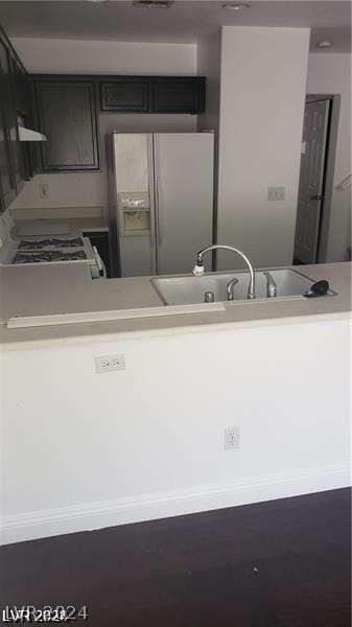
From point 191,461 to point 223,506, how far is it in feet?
0.88

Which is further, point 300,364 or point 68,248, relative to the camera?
point 68,248

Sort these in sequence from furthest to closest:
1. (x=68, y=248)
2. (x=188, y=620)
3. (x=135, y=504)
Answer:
(x=68, y=248) → (x=135, y=504) → (x=188, y=620)

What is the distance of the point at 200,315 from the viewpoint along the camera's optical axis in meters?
1.97

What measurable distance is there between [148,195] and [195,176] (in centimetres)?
40

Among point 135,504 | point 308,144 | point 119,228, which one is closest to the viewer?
point 135,504

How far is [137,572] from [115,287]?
1.19 meters

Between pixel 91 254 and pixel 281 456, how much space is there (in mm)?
1643

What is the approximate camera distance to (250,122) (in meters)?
3.81

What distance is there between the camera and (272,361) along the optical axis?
2.06 meters

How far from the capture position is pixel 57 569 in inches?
72.7

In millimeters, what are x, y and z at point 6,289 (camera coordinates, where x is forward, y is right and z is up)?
(2303, -789, 110)

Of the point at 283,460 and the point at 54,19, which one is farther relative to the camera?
the point at 54,19

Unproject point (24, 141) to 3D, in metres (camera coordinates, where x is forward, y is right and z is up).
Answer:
(3.11, -0.96, 1.08)

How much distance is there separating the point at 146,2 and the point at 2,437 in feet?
8.15

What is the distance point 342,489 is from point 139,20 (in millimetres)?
3144

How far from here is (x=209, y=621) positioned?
1.63 metres

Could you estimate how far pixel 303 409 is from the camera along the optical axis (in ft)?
7.13

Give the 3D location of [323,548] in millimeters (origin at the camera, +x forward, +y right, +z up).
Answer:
(1937, 578, -920)

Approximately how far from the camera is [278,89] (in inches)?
149

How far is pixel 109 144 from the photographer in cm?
389

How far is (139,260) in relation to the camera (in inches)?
155

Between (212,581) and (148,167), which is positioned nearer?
(212,581)
